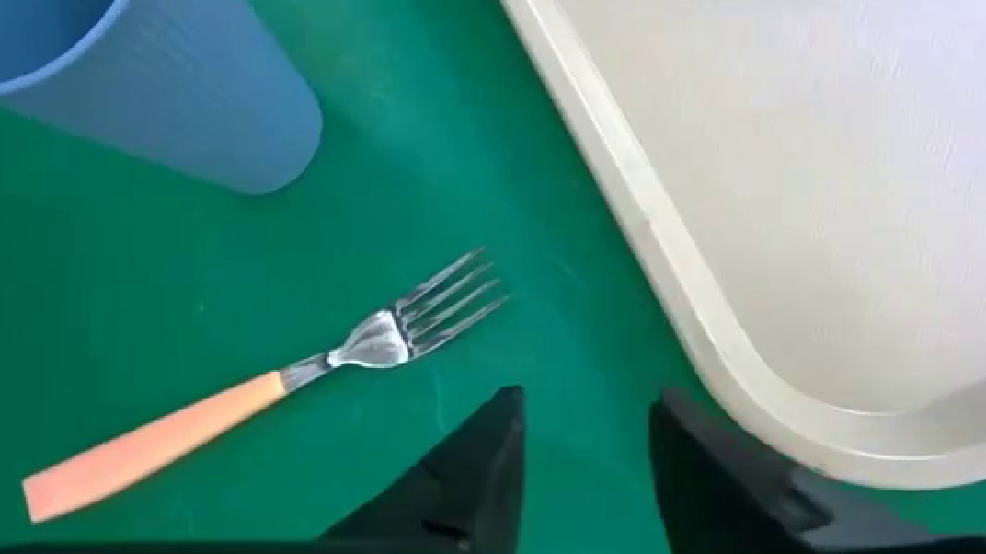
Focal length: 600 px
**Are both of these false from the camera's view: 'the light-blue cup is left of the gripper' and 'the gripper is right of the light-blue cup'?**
No

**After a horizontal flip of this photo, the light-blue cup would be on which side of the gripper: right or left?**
Right

